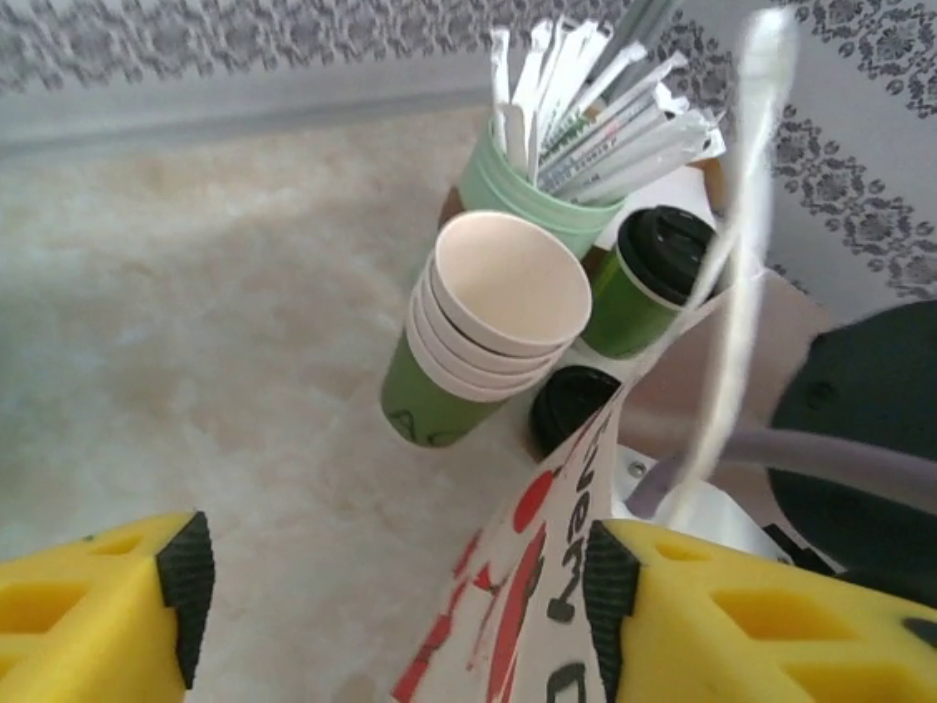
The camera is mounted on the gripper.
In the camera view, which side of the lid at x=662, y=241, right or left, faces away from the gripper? Right.
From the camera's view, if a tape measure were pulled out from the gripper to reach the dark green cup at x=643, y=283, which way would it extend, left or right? Right.
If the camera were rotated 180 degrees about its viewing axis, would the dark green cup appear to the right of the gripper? No.
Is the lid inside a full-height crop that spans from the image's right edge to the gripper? Yes.
